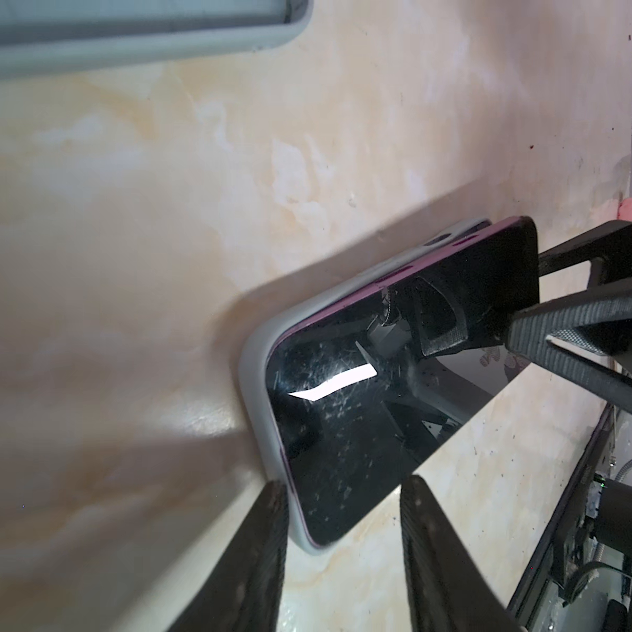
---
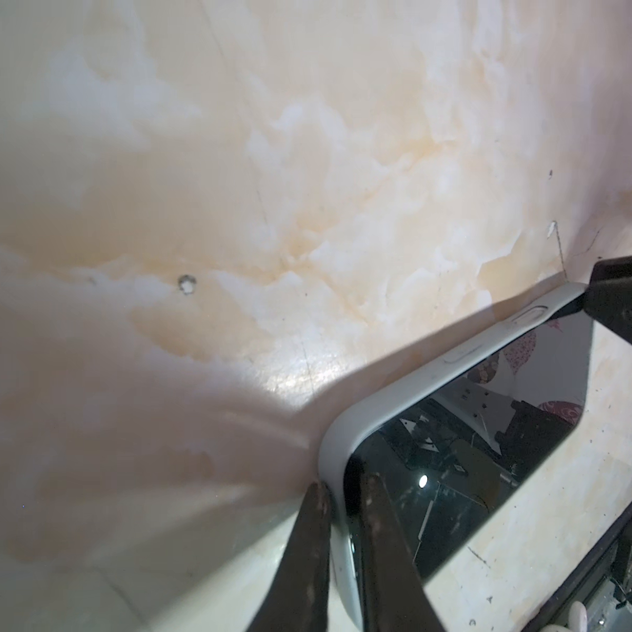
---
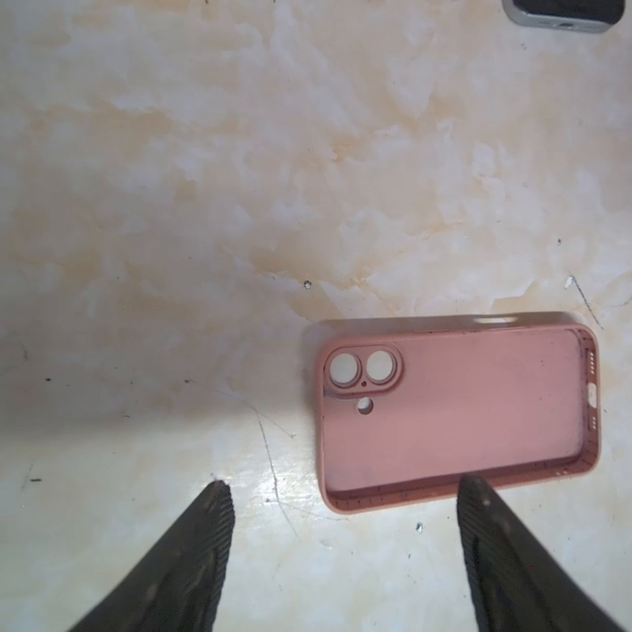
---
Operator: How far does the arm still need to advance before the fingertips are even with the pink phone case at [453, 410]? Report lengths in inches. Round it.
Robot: 3 inches forward.
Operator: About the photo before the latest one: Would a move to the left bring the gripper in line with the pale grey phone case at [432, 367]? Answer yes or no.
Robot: No
